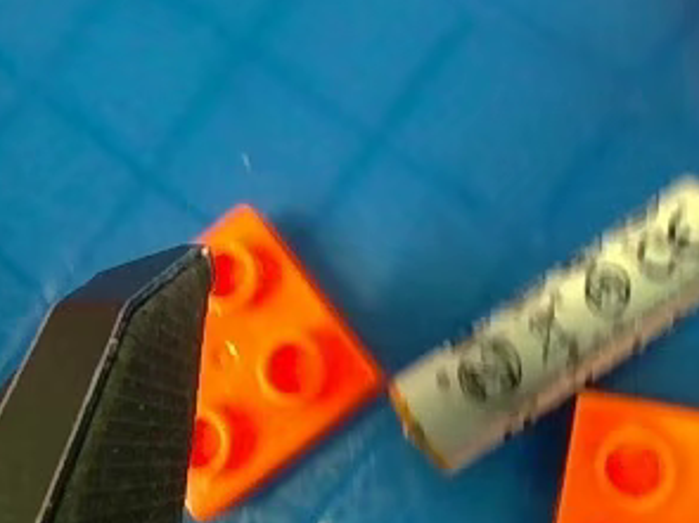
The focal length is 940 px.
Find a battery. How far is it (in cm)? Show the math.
Pixel: (610, 299)
Edge pixels: (539, 279), (604, 372)
Size in pixels = sqrt((604 - 539)**2 + (372 - 279)**2) = 113 px
Real size ~ 1.4 cm
Distance from the camera = focal length * real size / size in pixels = 940 * 1.4 / 113 = 11.6 cm
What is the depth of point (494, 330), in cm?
11.8
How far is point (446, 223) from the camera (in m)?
0.13
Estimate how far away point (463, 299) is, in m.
0.13
